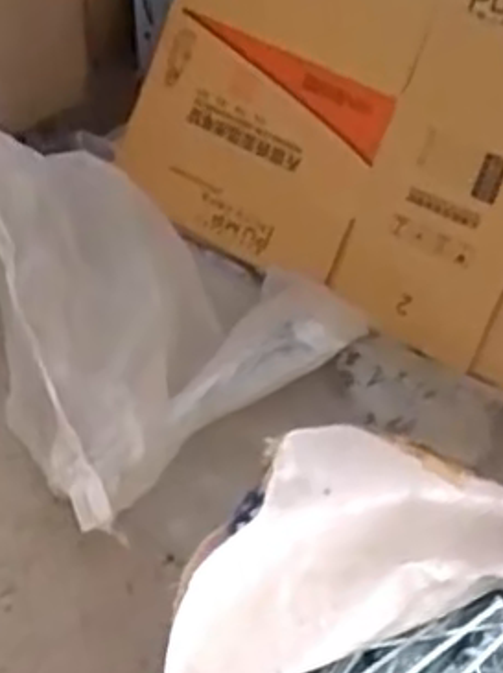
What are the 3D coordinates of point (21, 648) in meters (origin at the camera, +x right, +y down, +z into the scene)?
(-0.176, 0.240, 0.861)

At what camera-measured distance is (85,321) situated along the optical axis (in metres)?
0.982

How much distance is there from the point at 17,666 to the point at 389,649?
309 mm

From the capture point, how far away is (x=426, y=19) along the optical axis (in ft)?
3.521

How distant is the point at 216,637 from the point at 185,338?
364 mm

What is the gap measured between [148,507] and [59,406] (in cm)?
11.7

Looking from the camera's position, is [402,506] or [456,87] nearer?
[402,506]

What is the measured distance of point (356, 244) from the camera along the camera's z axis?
1121 mm

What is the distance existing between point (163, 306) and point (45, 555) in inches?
9.49

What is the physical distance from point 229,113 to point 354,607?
654mm

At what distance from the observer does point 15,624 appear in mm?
876

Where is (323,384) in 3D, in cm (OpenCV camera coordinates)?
(6.8, 4.5, 103.5)

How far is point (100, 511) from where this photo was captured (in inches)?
33.67

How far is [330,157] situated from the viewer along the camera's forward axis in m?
1.142

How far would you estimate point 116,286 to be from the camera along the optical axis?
100.7 centimetres

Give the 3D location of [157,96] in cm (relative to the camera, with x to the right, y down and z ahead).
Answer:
(-10.4, -26.7, 125.4)

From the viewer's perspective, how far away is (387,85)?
111.1 centimetres

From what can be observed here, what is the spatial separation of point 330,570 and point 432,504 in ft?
0.258

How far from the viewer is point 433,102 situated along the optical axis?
3.518 ft
